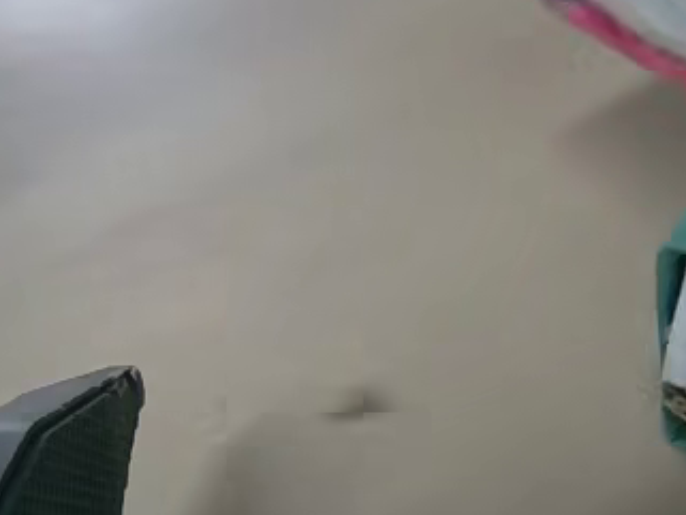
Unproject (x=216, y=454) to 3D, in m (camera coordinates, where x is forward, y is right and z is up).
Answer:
(0.117, -0.018, -0.028)

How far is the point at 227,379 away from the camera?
12.8 centimetres

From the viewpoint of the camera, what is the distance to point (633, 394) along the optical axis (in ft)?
0.349

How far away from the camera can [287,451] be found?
114 millimetres

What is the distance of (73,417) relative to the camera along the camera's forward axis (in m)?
0.081

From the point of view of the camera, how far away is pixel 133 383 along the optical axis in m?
0.098

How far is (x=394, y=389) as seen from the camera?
0.388 ft

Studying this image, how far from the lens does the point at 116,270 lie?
160mm

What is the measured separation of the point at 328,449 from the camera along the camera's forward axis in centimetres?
11.3

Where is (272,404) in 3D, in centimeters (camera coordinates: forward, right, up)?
(12.2, -1.0, -2.1)

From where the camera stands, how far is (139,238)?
0.167 meters

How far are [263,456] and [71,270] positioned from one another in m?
0.070

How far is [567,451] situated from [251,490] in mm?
41

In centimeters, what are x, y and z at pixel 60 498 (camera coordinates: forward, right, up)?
(7.5, -2.5, -2.2)
